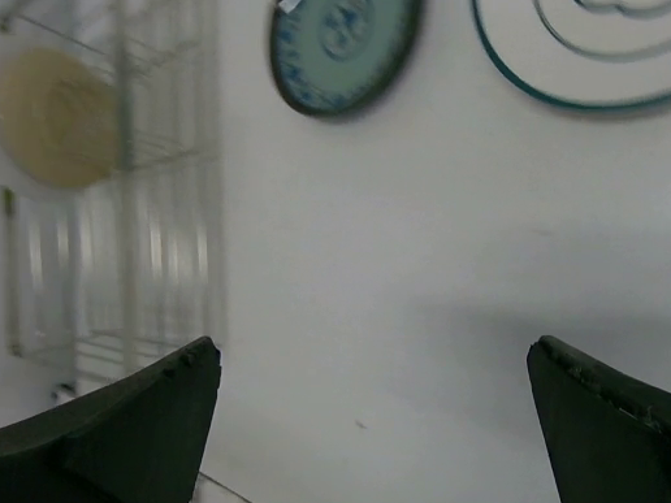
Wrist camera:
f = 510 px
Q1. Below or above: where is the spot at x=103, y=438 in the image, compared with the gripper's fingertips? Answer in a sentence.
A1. The spot at x=103, y=438 appears below the gripper's fingertips in the image.

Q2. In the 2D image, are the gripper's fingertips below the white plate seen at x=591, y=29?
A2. Yes.

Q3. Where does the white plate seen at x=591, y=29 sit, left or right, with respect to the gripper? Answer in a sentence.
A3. From the hand's current position, the white plate seen at x=591, y=29 is to the right.

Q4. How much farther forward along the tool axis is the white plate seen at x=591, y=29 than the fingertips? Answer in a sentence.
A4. The fingertips would draw level with the white plate seen at x=591, y=29 after a forward move of 0.199m.

